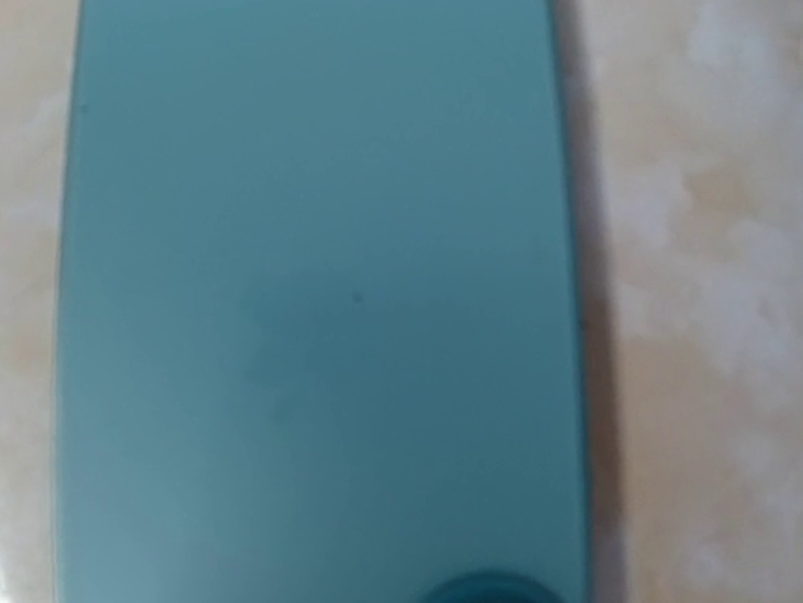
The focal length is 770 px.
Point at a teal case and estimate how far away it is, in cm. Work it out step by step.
Location: (321, 442)
Opposite edges: (58, 347), (579, 347)
Apparent size = 579 - 58 = 521 px
Physical size ≈ 7.3 cm
Depth = focal length * physical size / apparent size = 770 * 7.3 / 521 = 10.8 cm
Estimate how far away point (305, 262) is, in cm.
10.8
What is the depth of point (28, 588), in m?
0.11
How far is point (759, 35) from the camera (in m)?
0.10
